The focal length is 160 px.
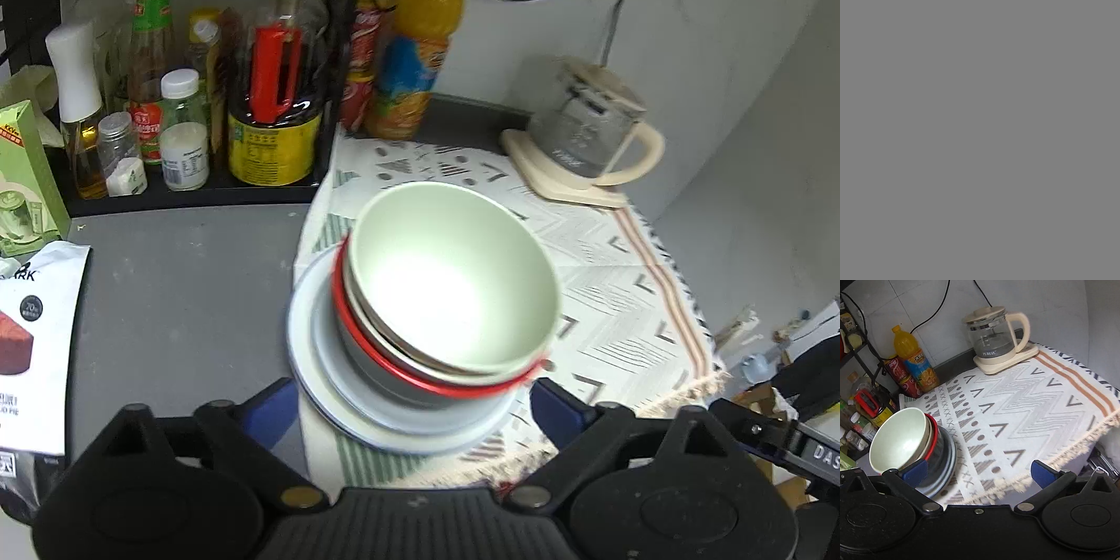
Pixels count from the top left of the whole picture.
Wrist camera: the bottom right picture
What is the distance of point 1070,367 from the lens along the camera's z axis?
0.418 metres

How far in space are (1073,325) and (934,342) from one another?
775 mm

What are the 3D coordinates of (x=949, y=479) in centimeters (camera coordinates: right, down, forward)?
(-5.9, 11.5, 29.2)

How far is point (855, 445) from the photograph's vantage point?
18.17 inches

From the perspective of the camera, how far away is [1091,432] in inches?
11.33

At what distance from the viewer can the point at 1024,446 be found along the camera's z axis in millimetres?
318

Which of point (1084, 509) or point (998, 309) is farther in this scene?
point (998, 309)

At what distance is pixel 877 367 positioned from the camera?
49.5cm

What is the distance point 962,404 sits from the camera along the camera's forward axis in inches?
18.47

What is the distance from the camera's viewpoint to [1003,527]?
46mm

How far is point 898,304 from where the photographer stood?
39.9 centimetres

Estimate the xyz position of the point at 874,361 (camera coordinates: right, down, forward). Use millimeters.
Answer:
(-397, -222, 478)

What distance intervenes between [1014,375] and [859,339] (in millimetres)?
530

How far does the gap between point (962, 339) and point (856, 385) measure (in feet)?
1.389

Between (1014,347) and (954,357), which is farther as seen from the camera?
(954,357)

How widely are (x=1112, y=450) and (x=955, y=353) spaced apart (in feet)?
2.770
